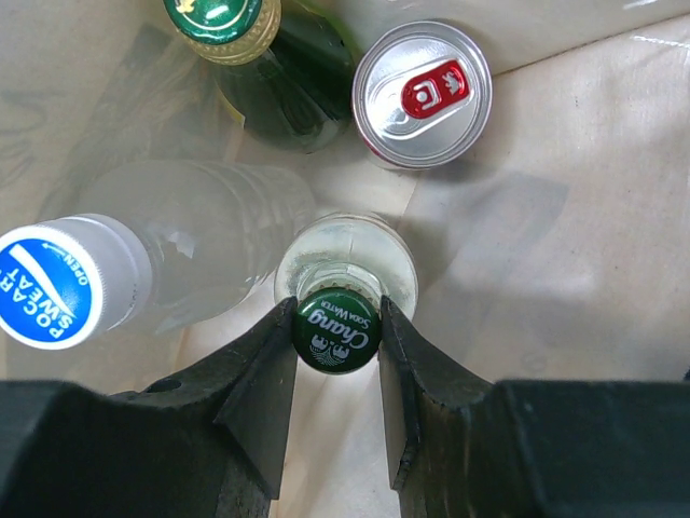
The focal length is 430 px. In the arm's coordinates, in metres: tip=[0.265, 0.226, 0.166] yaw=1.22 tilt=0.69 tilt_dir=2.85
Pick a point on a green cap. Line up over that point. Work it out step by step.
Green cap: at (336, 331)
Where the gripper would land: (338, 309)
Error right in the picture ≈ 0.001 m
Error up in the picture ≈ -0.003 m
Picture right, in the arm's axes = (cos(yaw), sin(yaw)) = (cos(1.22), sin(1.22)) = (0.344, 0.939)
Picture up, in the arm's axes = (-sin(yaw), cos(yaw)) = (-0.939, 0.344)
Move = error right · picture right + error up · picture up = 0.001 · (0.344, 0.939) + (-0.003) · (-0.939, 0.344) = (0.003, 0.000) m
New position = tip + move = (0.265, 0.226) + (0.003, 0.000) = (0.268, 0.226) m
Length of the move = √(0.003² + 0.000²) = 0.003 m
Lined up before the move (within 0.02 m)? 0.003 < 0.02, so yes
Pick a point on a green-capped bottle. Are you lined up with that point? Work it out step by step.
Green-capped bottle: at (284, 69)
Where the gripper would land: (338, 309)
Error right in the picture ≈ -0.020 m
Error up in the picture ≈ 0.083 m
Picture right, in the arm's axes = (cos(yaw), sin(yaw)) = (cos(1.22), sin(1.22)) = (0.344, 0.939)
Picture up, in the arm's axes = (-sin(yaw), cos(yaw)) = (-0.939, 0.344)
Move = error right · picture right + error up · picture up = -0.020 · (0.344, 0.939) + 0.083 · (-0.939, 0.344) = (-0.085, 0.010) m
New position = tip + move = (0.265, 0.226) + (-0.085, 0.010) = (0.180, 0.236) m
Length of the move = √((-0.085)² + 0.010²) = 0.086 m
Lined up (within 0.02 m)? 0.086 ≥ 0.02, so no
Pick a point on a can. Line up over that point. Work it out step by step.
Can: at (423, 80)
Where the gripper would land: (338, 309)
Error right in the picture ≈ 0.030 m
Error up in the picture ≈ 0.080 m
Picture right, in the arm's axes = (cos(yaw), sin(yaw)) = (cos(1.22), sin(1.22)) = (0.344, 0.939)
Picture up, in the arm's axes = (-sin(yaw), cos(yaw)) = (-0.939, 0.344)
Move = error right · picture right + error up · picture up = 0.030 · (0.344, 0.939) + 0.080 · (-0.939, 0.344) = (-0.065, 0.056) m
New position = tip + move = (0.265, 0.226) + (-0.065, 0.056) = (0.200, 0.282) m
Length of the move = √((-0.065)² + 0.056²) = 0.086 m
Lined up before the move (within 0.02 m)? 0.086 ≥ 0.02, so no
